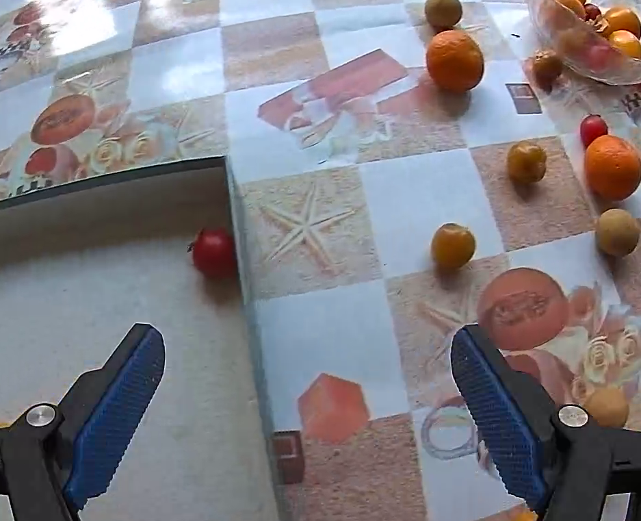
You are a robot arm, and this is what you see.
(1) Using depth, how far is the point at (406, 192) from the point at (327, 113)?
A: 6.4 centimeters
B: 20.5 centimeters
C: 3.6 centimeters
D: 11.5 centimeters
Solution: A
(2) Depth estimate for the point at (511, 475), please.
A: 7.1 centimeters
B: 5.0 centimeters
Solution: A
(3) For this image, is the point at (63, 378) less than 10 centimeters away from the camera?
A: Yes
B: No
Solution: B
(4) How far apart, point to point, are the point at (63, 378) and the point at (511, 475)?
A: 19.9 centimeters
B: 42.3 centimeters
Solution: A
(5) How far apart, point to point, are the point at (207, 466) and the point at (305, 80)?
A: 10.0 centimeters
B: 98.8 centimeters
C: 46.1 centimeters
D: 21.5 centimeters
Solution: D
